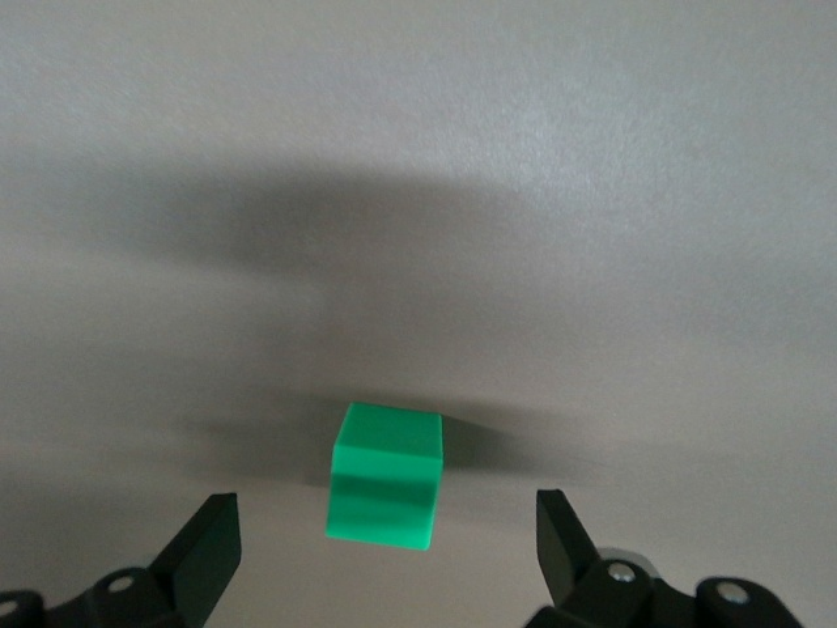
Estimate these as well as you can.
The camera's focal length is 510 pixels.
Can the hand, opened 2 centimeters, get around the green cube near (x=387, y=448)? Answer yes or no. no
